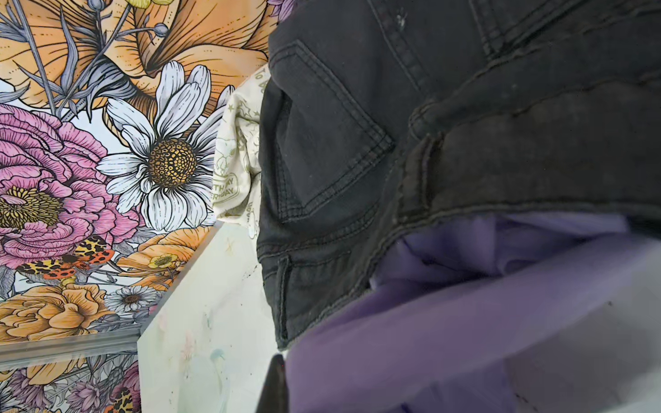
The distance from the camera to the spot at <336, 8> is 0.22 m.
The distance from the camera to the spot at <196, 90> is 0.40 m.
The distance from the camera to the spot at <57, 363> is 0.70 m.
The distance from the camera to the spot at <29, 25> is 0.27 m.
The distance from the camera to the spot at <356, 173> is 0.22 m.
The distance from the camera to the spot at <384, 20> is 0.21 m.
